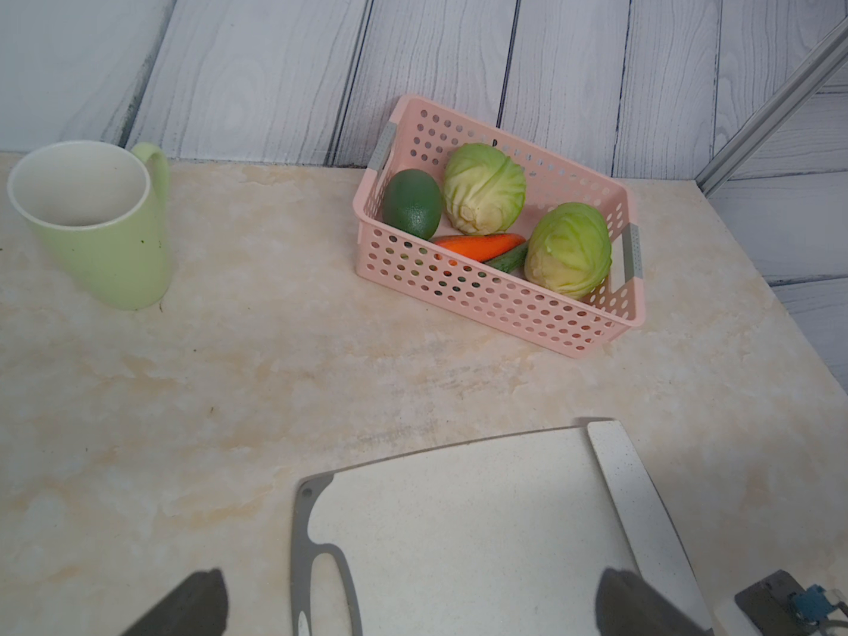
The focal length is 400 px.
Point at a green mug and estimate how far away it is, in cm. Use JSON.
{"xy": [86, 191], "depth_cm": 29.9}
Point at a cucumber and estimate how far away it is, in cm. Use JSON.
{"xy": [515, 258], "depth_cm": 45.6}
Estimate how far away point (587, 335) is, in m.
0.400
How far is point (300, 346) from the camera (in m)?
0.362
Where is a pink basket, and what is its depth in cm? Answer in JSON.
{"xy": [404, 263], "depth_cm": 37.9}
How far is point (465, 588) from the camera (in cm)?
30.5
